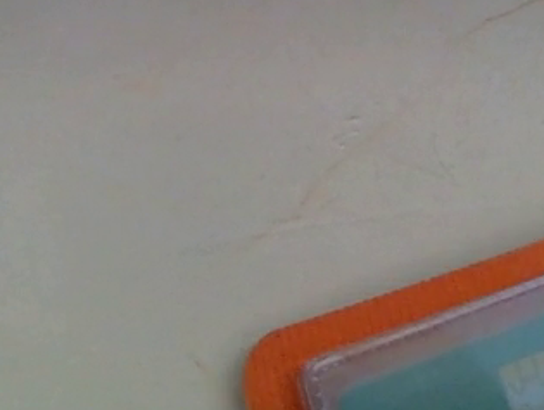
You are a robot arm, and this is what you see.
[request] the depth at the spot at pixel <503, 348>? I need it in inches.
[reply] 4.0 inches
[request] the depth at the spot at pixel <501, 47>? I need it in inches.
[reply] 4.1 inches
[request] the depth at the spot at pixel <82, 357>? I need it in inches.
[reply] 3.7 inches
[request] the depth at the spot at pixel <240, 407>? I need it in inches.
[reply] 3.9 inches
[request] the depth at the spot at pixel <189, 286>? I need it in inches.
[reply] 3.8 inches
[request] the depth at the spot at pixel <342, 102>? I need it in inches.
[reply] 4.0 inches
